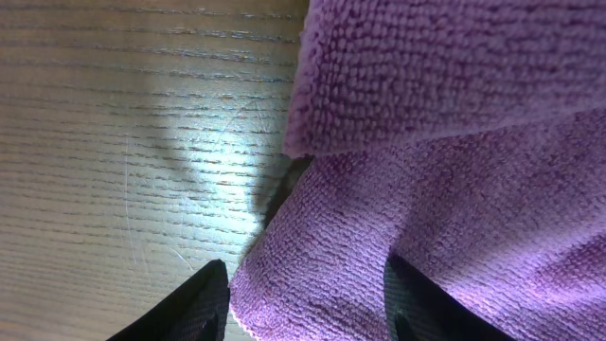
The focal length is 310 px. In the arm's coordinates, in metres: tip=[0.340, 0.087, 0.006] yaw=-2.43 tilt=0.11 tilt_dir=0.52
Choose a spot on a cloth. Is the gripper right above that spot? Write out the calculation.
Cloth: pixel (507, 214)
Going straight down, the gripper lands at: (301, 267)
Offset right in the image ≈ 0.059 m
Offset up in the image ≈ 0.023 m
Image right, in the arm's axes = (cos(yaw), sin(yaw)) = (cos(-2.43), sin(-2.43)) = (-0.757, -0.653)
Image up, in the arm's axes = (-sin(yaw), cos(yaw)) = (0.653, -0.757)
Move = offset right × image right + offset up × image up = 0.059 × (-0.757, -0.653) + 0.023 × (0.653, -0.757) = (-0.030, -0.056) m
Target = tip + move = (0.340, 0.087) + (-0.030, -0.056) = (0.310, 0.031) m
Distance to move = √((-0.030)² + (-0.056)²) = 0.064 m
Lined up (within 0.02 m)? 0.064 ≥ 0.02, so no
